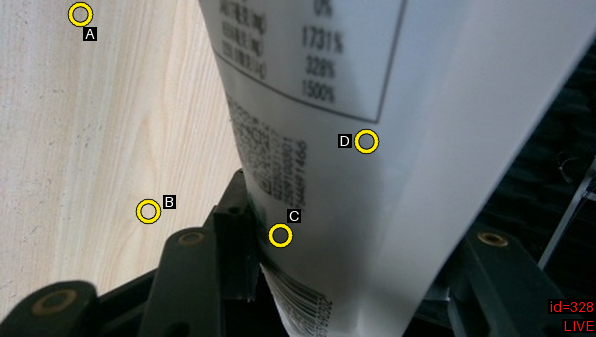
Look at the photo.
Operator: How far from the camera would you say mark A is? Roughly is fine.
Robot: 6 inches
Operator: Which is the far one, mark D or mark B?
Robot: mark B
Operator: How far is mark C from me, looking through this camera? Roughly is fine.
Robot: 3 inches
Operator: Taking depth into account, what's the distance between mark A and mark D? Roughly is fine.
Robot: 6 inches
